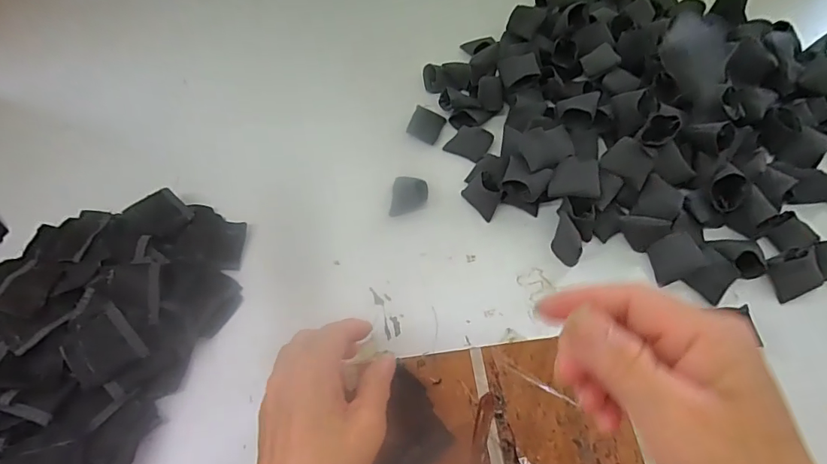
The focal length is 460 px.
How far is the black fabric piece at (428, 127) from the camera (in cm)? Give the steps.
Endpoints: (411, 117), (440, 132)
True span ≈ 3.7 cm
Span in the image = sqrt((440 - 411)^2 + (132 - 117)^2) = 33 px
Depth = focal length * true span / span in the image = 460 * 3.7 / 33 = 51.6 cm
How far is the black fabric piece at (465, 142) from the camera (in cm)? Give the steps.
Endpoints: (450, 139), (487, 153)
True span ≈ 4.1 cm
Span in the image = sqrt((487 - 450)^2 + (153 - 139)^2) = 40 px
Depth = focal length * true span / span in the image = 460 * 4.1 / 40 = 47.1 cm
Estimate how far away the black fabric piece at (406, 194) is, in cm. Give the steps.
Endpoints: (402, 176), (402, 215)
True span ≈ 3.8 cm
Span in the image = 215 - 176 = 39 px
Depth = focal length * true span / span in the image = 460 * 3.8 / 39 = 44.8 cm
